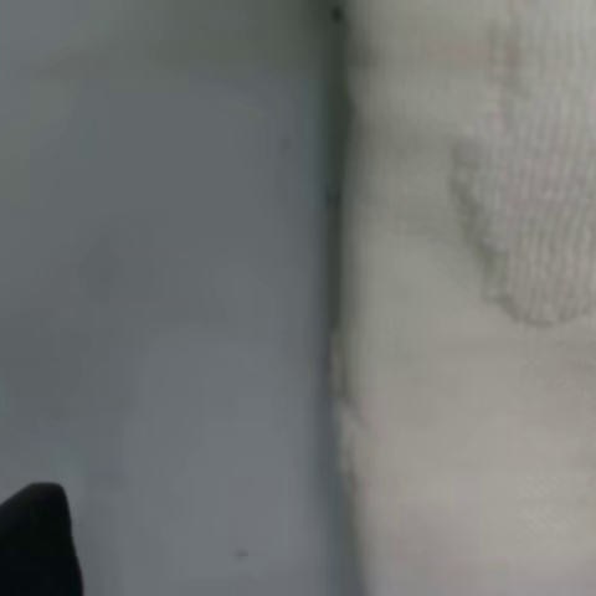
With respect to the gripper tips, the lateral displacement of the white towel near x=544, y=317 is 2.9 cm to the right.
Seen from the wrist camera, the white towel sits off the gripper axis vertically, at 2.5 cm up.
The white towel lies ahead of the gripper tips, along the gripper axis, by 1.0 cm.
